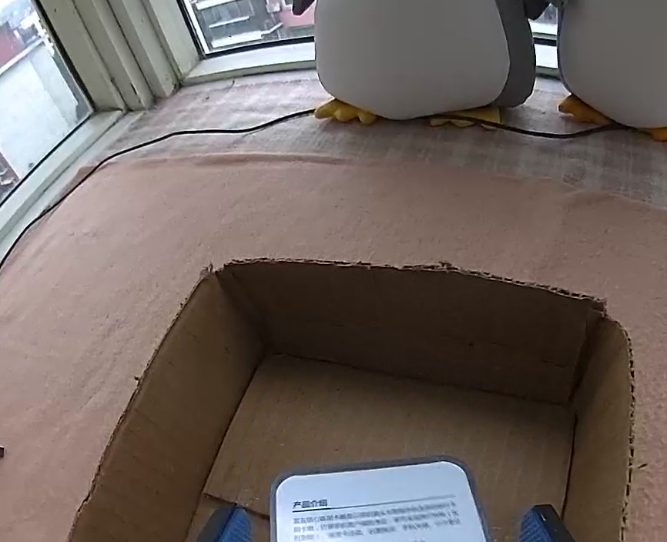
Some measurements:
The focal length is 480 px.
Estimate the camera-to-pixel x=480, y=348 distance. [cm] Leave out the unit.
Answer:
17.8
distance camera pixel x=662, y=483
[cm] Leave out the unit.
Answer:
14.7
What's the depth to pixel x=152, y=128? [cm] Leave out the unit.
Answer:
52.7
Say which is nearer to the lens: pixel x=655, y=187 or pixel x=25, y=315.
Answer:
pixel x=655, y=187
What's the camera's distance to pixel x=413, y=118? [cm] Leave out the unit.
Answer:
37.0
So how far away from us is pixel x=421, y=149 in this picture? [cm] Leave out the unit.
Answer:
34.3
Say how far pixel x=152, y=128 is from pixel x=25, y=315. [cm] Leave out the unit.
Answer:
27.3
